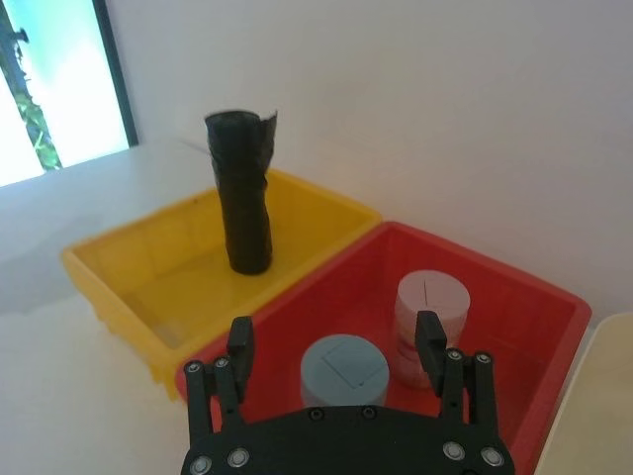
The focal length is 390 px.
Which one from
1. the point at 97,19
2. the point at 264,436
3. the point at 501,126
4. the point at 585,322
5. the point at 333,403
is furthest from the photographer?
the point at 97,19

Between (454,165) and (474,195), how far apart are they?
3.6cm

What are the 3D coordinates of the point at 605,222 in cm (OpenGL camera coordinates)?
(24.2, 1.2, -32.4)

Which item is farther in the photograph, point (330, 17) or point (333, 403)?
point (330, 17)

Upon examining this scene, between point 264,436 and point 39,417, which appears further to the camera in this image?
point 39,417

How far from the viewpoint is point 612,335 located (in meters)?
0.273

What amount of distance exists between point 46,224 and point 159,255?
20.7 centimetres

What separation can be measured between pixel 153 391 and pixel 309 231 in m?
0.226

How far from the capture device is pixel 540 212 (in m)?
0.355

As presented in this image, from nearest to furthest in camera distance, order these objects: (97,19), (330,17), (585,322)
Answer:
(585,322)
(330,17)
(97,19)

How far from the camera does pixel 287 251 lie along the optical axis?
1.437 feet

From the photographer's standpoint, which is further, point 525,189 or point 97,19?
point 97,19

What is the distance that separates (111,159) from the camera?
2.131ft

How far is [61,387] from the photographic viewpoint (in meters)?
0.300

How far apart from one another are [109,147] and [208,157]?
470 mm

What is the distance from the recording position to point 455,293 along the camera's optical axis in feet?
0.887

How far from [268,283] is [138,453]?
0.604 feet

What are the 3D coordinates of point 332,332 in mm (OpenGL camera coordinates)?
(14, -82, -336)

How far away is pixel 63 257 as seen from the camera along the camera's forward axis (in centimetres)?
32.2

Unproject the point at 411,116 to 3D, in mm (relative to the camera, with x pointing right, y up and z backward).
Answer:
(97, 123, -398)

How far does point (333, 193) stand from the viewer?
41.8 centimetres

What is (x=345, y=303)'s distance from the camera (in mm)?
348

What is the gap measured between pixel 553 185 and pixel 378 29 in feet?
0.727
